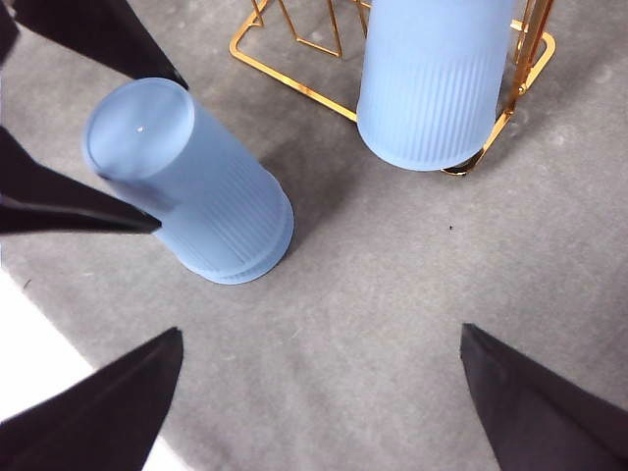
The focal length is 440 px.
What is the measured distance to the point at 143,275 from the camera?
31.9cm

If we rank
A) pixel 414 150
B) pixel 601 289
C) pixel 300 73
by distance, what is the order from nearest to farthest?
pixel 414 150, pixel 601 289, pixel 300 73

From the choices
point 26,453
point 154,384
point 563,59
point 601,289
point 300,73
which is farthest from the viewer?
point 300,73

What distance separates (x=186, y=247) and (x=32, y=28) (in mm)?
124

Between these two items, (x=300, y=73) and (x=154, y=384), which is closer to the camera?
(x=154, y=384)

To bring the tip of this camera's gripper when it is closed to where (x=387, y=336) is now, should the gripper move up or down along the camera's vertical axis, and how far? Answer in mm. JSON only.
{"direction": "down", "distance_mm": 33}

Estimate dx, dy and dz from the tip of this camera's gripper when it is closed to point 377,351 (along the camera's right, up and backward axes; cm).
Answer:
(3.3, -4.2, -14.7)

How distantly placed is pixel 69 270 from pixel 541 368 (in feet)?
1.10

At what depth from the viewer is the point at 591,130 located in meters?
0.29

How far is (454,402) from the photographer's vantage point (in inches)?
9.93

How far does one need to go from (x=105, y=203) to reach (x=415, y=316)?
18.4 cm

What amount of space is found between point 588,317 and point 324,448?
0.554ft

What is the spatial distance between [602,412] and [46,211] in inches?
6.77

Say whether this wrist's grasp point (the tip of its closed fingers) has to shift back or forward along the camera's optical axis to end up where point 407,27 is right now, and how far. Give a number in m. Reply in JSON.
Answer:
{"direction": "forward", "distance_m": 0.055}

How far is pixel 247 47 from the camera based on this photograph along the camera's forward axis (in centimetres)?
37.4

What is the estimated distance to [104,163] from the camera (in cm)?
19.3

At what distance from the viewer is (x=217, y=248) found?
0.25 metres

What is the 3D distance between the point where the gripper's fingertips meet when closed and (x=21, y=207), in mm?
114

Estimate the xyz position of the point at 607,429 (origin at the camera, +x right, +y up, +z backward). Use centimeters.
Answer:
(4.7, -3.2, -7.3)

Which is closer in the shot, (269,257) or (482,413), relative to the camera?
(482,413)

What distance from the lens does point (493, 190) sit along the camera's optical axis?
0.29 m

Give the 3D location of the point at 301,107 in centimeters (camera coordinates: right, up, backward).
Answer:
(-1.6, 9.8, -34.3)

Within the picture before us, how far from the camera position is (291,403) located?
270mm

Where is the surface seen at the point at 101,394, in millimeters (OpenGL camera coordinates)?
(-43, -31, -86)

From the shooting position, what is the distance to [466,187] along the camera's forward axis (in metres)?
0.29

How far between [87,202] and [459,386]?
8.39 inches

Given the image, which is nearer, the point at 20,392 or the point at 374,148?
the point at 374,148
